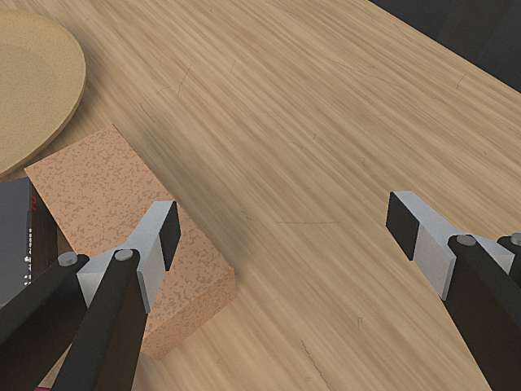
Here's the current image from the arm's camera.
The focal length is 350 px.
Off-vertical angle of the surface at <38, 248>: 0°
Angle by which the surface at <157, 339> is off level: 90°
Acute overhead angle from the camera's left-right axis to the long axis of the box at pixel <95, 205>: 50°
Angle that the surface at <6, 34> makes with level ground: 18°
